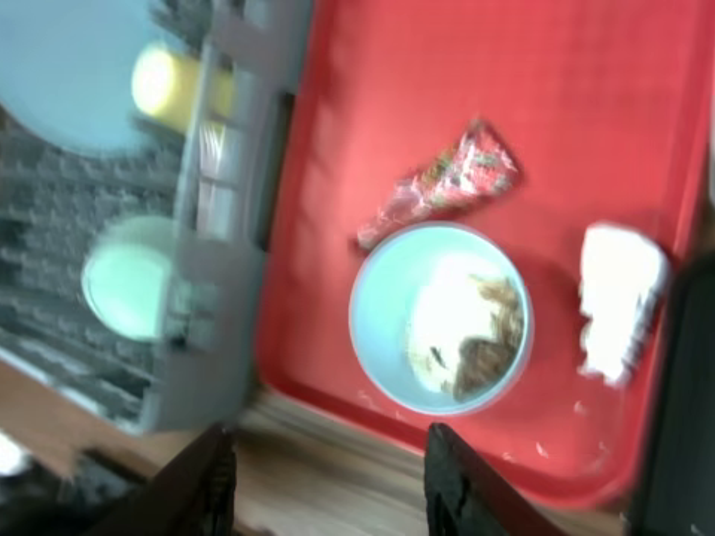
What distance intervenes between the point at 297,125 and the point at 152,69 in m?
0.129

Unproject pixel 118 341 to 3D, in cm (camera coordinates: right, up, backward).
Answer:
(-24.8, -7.7, -48.6)

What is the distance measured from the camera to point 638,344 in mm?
279

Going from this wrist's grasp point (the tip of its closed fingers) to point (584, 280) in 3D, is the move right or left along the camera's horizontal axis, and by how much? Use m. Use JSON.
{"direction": "right", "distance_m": 0.141}

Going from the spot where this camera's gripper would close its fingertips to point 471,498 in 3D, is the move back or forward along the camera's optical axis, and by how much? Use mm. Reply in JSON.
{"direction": "back", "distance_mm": 28}

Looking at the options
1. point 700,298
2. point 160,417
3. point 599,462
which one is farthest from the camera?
point 160,417

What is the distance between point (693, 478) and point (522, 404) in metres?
0.093

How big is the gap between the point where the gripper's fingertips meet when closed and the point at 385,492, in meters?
0.305

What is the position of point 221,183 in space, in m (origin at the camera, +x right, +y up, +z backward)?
(-0.116, 0.071, -0.403)

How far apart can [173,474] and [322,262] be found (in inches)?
13.78

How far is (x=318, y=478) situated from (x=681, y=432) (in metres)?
0.258

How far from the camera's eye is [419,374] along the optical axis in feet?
1.107

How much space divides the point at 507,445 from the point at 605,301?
11.4 centimetres

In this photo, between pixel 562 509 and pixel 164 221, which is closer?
pixel 562 509

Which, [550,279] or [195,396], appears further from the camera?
[195,396]

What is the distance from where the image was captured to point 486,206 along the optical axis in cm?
34.8

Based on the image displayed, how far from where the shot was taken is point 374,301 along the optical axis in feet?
1.135

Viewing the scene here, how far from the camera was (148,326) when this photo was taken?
411mm

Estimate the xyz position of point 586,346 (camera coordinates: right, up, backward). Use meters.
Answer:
(0.135, -0.046, -0.293)

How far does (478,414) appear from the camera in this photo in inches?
13.20

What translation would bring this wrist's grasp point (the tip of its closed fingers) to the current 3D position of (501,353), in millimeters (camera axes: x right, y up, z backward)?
(95, -19, -211)

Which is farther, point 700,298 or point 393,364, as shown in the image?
point 393,364

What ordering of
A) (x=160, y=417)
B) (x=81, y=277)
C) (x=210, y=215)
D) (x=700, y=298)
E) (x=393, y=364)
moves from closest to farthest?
(x=700, y=298) < (x=393, y=364) < (x=160, y=417) < (x=210, y=215) < (x=81, y=277)

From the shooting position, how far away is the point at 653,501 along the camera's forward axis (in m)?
0.271

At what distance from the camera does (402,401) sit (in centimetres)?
31.1

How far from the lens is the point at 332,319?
0.405 m

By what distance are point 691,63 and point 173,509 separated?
0.353m
